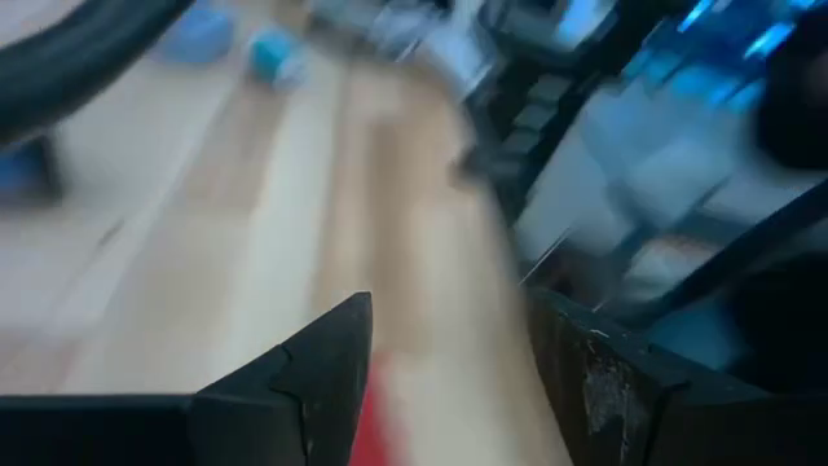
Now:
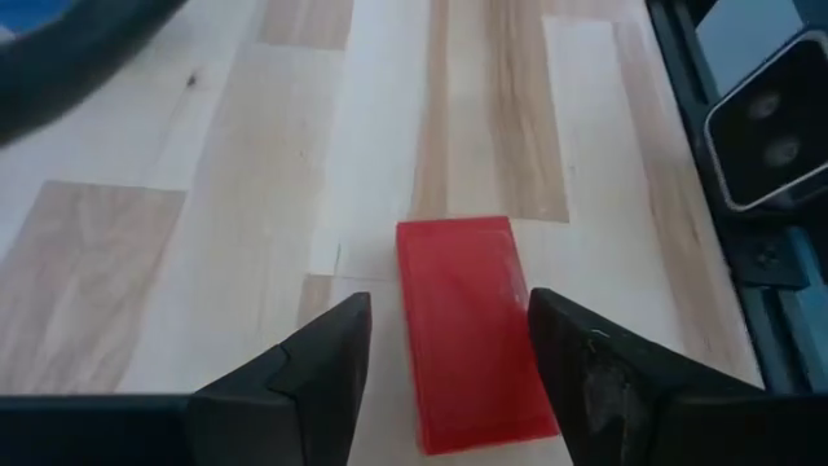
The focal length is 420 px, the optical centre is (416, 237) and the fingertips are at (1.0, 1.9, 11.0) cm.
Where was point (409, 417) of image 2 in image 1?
out of view
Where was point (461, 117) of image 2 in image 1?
[345, 276]
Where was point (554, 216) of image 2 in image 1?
[420, 350]
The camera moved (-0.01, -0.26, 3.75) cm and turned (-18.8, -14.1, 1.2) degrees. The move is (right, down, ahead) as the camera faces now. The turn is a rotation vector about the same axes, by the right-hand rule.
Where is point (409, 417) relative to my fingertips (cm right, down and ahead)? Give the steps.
In image 1: out of view, so can't triangulate
Depth ≈ 11.5 cm
Right of the camera = (x - centre x) · depth / focal length = (409 - 416) · 11.5 / 420 = -0.2 cm
Down from the camera = (y - centre y) · depth / focal length = (417 - 237) · 11.5 / 420 = 4.9 cm
Offset = (right, down, depth) - fingertips = (-0.2, 4.9, 11.5) - (1.0, 1.9, 11.0) = (-1.2, 3.0, 0.5) cm
If I closed now, would that point be between the fingertips? no
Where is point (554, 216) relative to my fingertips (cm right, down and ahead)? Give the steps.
In image 1: (420, 350)
Lens distortion: small
Corrected for the turn = (420, 350) rotated by (18.8, 14.1, -1.2) degrees = (526, 209)
Shift in x = 526 - 554 = -28 px
Pixels from centre = 526 - 416 = 110 px
Depth = (focal length · move right - pixels from centre · move ahead) / shift = (420 · (-0.01) - 110 · 3.75) / (-28) = (-4.2 - 412.5) / (-28) = -416.7 / (-28) = 14.9 cm
Right of the camera = (x - centre x) · depth / focal length = (554 - 416) · 14.9 / 420 = 4.9 cm
Down from the camera = (y - centre y) · depth / focal length = (216 - 237) · 14.9 / 420 = -0.7 cm
Offset = (right, down, depth) - fingertips = (4.9, -0.7, 14.9) - (1.0, 1.9, 11.0) = (3.9, -2.6, 3.9) cm
If I closed now, would that point be between the fingertips? no
